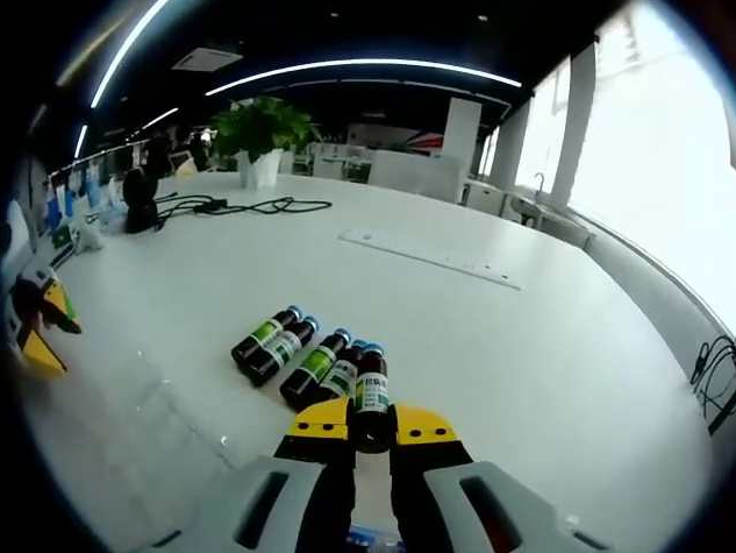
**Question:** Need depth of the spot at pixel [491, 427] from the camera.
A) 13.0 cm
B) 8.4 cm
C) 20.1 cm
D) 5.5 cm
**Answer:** A

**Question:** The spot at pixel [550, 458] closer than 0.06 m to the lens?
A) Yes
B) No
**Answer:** B

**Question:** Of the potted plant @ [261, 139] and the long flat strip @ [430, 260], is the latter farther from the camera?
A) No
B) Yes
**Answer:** A

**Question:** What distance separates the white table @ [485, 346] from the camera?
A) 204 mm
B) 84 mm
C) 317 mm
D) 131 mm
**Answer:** A

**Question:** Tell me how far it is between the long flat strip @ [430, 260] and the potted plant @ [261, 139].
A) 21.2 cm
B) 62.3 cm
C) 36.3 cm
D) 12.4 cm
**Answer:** B

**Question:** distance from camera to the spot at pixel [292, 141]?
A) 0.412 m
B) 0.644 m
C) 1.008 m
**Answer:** B

